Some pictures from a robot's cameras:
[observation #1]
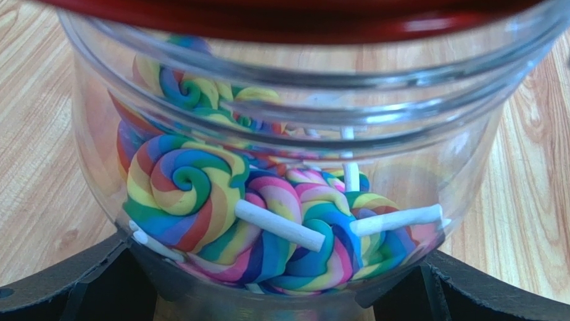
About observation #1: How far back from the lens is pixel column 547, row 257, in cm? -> The distance from the camera to pixel column 547, row 257 is 16.2 cm.
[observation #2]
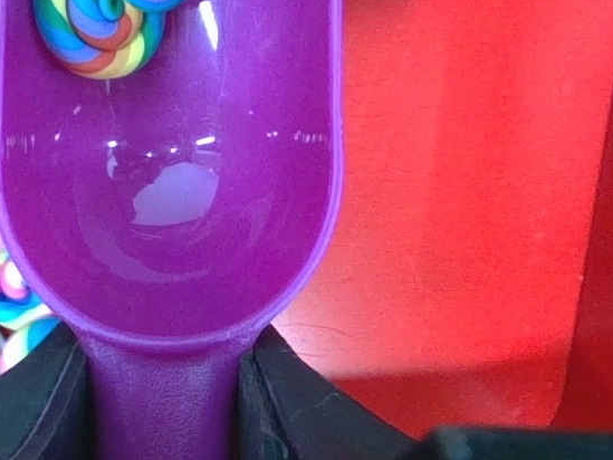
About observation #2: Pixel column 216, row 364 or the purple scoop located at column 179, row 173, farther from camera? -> Of pixel column 216, row 364 and the purple scoop located at column 179, row 173, the more distant from the viewpoint is the purple scoop located at column 179, row 173.
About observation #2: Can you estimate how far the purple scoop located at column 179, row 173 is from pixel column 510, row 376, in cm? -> The straight-line distance between pixel column 510, row 376 and the purple scoop located at column 179, row 173 is 14.0 cm.
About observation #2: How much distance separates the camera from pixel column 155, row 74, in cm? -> The camera's distance to pixel column 155, row 74 comes out to 12.7 cm.
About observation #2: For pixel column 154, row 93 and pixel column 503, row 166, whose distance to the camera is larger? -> Of pixel column 154, row 93 and pixel column 503, row 166, the one with the larger depth is pixel column 503, row 166.
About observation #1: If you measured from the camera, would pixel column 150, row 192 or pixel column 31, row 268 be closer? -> When pixel column 150, row 192 and pixel column 31, row 268 are compared by distance to the camera, the closer is pixel column 150, row 192.
